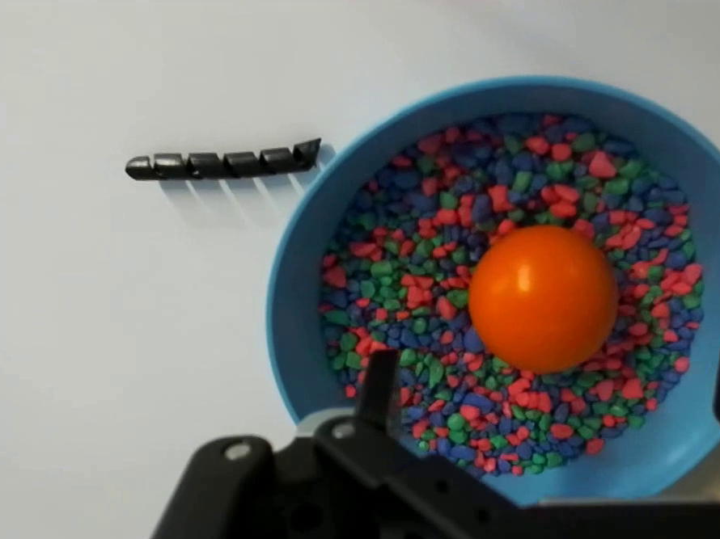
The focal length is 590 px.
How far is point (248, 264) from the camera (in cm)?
26.4
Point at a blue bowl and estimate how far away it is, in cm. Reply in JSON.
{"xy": [650, 456], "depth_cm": 23.7}
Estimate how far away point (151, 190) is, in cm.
25.1
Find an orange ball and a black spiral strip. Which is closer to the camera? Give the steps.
Orange ball: at (541, 288), depth: about 18.9 cm
Black spiral strip: at (204, 166), depth: about 23.9 cm
Depths: 18.9 < 23.9
Closer to the camera: orange ball
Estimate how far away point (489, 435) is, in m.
0.251
